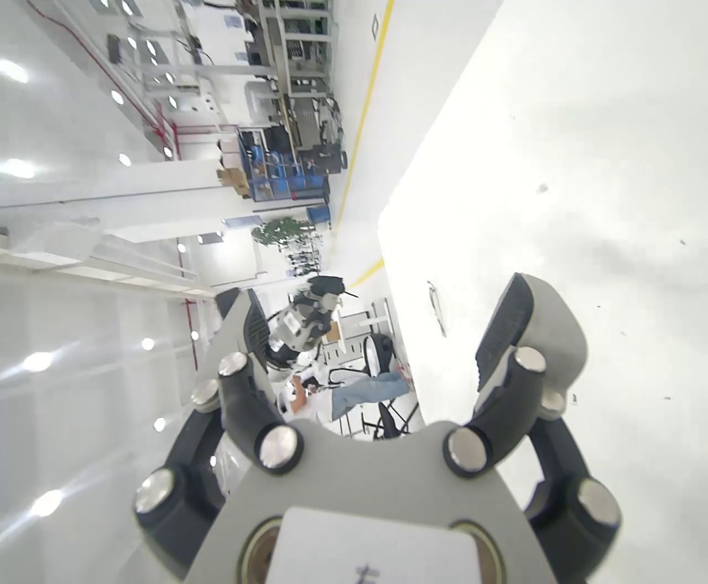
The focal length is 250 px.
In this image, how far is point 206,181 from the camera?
481.8 cm

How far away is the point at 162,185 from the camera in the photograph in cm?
460.1

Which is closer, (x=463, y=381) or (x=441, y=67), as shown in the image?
(x=463, y=381)

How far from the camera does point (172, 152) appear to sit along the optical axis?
5.166m

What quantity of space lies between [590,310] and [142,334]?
663.4cm

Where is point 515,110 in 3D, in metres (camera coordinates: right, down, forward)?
(0.138, -0.160, 0.243)

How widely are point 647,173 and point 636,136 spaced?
2.6 cm

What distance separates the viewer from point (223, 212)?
4891 millimetres

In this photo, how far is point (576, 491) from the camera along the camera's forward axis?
60 mm

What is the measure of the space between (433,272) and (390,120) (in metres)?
2.091

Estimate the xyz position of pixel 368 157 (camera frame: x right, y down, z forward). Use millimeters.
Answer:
(-77, -1311, 2801)

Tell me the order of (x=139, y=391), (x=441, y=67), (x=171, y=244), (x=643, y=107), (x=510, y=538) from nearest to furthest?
(x=510, y=538), (x=643, y=107), (x=441, y=67), (x=139, y=391), (x=171, y=244)

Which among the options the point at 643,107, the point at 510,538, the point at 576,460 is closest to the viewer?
the point at 510,538

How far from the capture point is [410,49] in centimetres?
163.3

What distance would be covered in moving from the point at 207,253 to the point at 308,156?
4.266 meters

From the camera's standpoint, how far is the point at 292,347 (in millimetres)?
367

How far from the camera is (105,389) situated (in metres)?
3.787

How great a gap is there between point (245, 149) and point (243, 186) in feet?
2.197

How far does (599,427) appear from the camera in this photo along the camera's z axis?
219 millimetres

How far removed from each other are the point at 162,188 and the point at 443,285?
6040 mm

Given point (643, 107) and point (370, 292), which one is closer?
point (643, 107)

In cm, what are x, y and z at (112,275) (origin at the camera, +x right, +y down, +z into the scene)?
(-465.4, 5.0, 436.9)
